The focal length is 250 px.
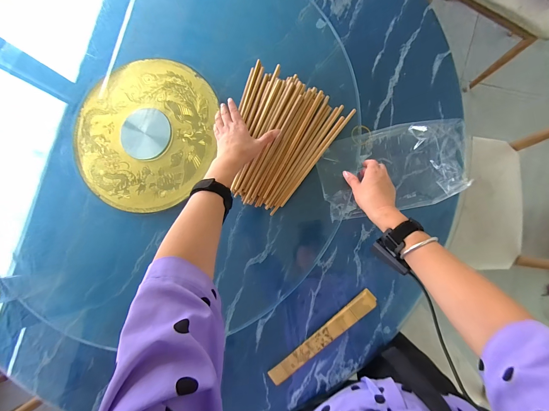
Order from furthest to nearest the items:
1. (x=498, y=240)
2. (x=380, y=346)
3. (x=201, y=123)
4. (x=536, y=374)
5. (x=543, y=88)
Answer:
(x=543, y=88) → (x=498, y=240) → (x=201, y=123) → (x=380, y=346) → (x=536, y=374)

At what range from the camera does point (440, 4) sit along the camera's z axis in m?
1.226

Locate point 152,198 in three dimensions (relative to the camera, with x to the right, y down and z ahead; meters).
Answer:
(-0.279, -0.015, 0.582)

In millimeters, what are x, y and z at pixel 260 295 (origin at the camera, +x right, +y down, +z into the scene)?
(-31, 198, 562)

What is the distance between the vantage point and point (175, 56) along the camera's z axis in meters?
0.609

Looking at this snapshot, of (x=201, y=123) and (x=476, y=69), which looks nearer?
(x=201, y=123)

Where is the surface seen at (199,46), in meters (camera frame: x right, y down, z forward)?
(-0.181, -0.383, 0.612)

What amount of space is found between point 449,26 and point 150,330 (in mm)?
1726

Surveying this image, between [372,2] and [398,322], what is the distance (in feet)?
2.366

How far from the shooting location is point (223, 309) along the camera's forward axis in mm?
576

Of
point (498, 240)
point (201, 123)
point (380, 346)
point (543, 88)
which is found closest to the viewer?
point (380, 346)

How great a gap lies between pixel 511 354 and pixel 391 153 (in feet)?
1.289

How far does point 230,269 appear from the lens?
0.602 meters

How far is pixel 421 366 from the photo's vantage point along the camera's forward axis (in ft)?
1.699

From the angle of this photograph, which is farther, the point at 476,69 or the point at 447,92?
the point at 476,69

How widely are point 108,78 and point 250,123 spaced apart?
1.369 feet

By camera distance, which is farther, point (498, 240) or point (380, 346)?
point (498, 240)

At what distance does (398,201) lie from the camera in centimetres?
54.3

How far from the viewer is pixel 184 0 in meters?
0.634

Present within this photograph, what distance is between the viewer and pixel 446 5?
121.7cm

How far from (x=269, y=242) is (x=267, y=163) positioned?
174mm

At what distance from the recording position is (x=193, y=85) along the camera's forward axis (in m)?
0.602

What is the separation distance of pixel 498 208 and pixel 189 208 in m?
0.935
